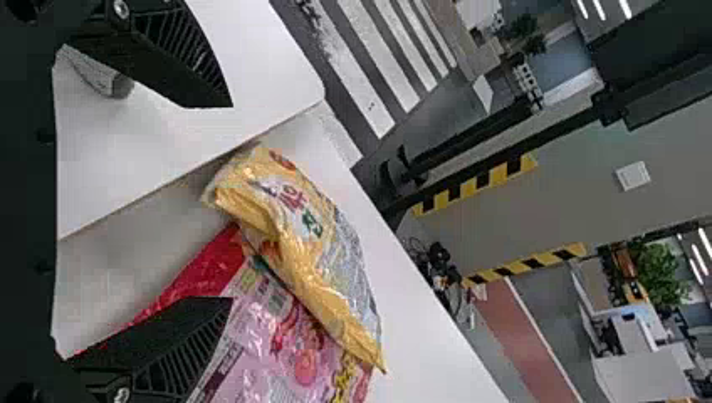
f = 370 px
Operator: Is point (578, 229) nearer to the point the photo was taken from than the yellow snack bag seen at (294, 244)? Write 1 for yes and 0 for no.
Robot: 0
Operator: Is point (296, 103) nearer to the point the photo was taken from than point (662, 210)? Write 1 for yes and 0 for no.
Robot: 1
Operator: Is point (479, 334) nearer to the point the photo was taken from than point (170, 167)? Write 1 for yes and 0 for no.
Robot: 0
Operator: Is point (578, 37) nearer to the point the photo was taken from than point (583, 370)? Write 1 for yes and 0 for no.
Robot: 0
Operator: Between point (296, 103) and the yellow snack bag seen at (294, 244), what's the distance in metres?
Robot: 0.23 m
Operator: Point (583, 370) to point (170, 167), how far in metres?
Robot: 5.46 m
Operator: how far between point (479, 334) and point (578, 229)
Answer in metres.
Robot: 0.92 m
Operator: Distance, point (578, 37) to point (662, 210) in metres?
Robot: 13.09 m
